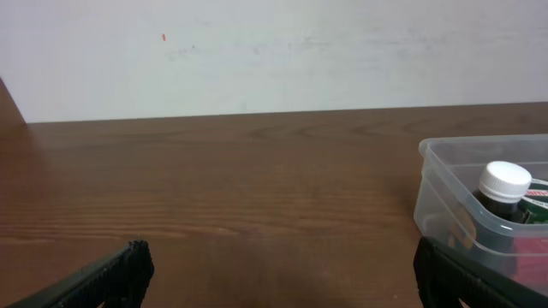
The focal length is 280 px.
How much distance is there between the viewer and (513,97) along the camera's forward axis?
1.960ft

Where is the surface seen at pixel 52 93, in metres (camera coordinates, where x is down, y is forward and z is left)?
(-0.133, 0.599, 0.488)

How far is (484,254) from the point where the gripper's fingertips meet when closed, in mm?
205

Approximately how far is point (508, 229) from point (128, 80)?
2.128 feet

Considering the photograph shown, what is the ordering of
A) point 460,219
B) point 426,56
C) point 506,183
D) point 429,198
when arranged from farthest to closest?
point 426,56 > point 429,198 > point 460,219 > point 506,183

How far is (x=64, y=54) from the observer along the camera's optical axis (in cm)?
55.5

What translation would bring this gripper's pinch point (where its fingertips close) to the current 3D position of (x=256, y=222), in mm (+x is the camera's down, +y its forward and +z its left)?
(49, 246, 24)

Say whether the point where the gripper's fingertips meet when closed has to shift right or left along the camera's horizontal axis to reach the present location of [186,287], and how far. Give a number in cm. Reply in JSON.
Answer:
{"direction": "left", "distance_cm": 8.7}

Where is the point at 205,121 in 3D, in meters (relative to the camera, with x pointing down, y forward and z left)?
(-0.070, 0.597, 0.153)

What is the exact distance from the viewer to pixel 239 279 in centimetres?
27.4

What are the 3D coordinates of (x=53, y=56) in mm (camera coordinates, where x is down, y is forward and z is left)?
(-198, 558, 453)

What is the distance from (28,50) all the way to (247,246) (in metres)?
0.610

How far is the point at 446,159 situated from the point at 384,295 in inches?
6.39

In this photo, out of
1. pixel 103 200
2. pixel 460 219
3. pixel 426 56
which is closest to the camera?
pixel 460 219

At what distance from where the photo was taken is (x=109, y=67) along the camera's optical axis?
568mm

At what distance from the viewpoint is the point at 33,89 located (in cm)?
59.4

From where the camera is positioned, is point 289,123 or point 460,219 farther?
point 289,123

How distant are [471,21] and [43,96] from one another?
891 mm

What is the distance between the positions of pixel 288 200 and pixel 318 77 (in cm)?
31.0

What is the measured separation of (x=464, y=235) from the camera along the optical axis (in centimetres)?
22.4

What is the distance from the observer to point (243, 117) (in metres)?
0.611

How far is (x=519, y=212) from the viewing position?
8.58 inches

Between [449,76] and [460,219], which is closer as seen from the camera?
[460,219]

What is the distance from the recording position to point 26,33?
536 mm

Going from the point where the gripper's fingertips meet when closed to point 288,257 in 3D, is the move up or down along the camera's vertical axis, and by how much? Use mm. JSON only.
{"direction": "down", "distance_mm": 75}

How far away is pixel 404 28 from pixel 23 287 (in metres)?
0.670

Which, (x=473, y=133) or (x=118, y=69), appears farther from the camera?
(x=118, y=69)
